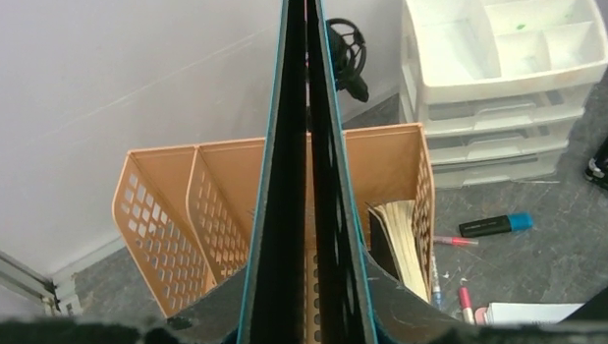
- Compared with the point at [478, 146], is the drawers at [504, 48] closer to the camera?
1. Yes 2. No
- 1.
- How far does the camera sit from the organizer at [174, 205]?
1. 56cm 2. 33cm
- 1.
- Range to the point at [29, 224]?
1. 240cm 2. 66cm 3. 126cm 4. 456cm
- 2.
- Can you measure the point at [164, 216] to the organizer at [174, 205]? Roughly is fine.
- 2cm.
- does the point at [547, 276] exceed 98cm in distance from the camera
1. No 2. Yes
- 1.
- ok so the point at [215, 182] and the point at [359, 93], which one is further away from the camera in this shot
1. the point at [359, 93] 2. the point at [215, 182]
- 1.
